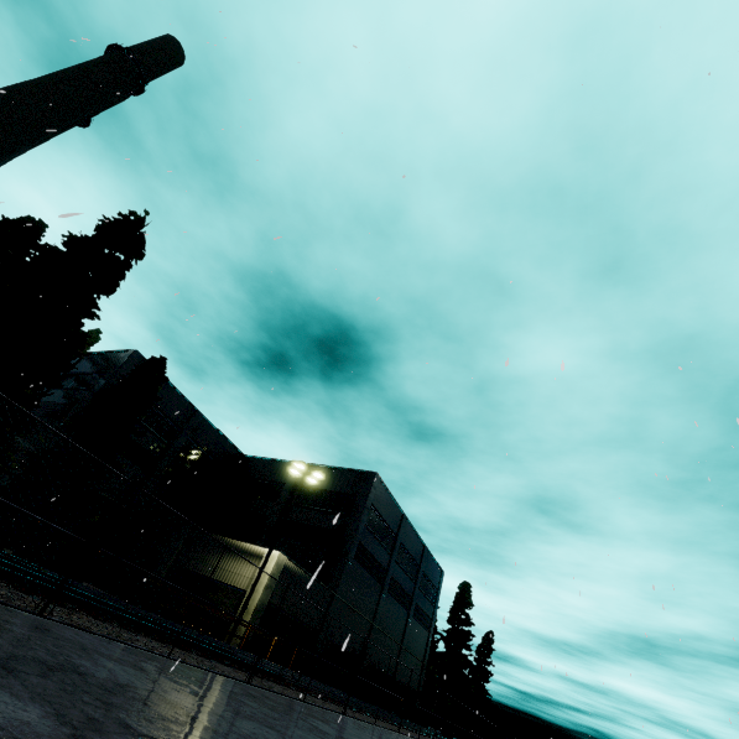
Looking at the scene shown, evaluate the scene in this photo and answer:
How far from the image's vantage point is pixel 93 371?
107 ft

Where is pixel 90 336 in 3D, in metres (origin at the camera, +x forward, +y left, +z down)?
(29.62, 21.23, -2.19)

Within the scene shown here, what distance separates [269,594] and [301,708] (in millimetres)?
16552

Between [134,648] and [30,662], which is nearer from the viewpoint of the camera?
[30,662]

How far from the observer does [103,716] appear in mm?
2497

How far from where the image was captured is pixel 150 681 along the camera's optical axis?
4.15 metres

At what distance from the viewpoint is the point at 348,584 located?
100 ft

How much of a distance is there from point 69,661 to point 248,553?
23.3 metres

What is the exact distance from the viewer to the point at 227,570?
24.1 metres

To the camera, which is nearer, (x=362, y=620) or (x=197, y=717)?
(x=197, y=717)

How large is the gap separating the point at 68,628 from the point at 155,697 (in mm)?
2599

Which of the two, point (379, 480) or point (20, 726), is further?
point (379, 480)

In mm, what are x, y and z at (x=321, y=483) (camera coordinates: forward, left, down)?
(36154, 4469, 10897)

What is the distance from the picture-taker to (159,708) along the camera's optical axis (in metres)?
3.25

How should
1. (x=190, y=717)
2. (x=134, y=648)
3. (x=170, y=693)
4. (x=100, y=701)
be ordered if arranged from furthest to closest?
1. (x=134, y=648)
2. (x=170, y=693)
3. (x=190, y=717)
4. (x=100, y=701)

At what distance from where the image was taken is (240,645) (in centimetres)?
2064

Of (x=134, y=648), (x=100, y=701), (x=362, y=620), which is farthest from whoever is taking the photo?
(x=362, y=620)

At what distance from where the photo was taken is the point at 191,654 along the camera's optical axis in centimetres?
844

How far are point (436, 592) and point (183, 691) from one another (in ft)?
168

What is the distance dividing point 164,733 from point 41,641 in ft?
6.65

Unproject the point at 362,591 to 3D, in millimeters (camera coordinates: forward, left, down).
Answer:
(32403, 641, 18653)

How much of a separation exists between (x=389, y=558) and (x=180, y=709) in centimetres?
3686

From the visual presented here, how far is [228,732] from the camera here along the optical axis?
3.51m
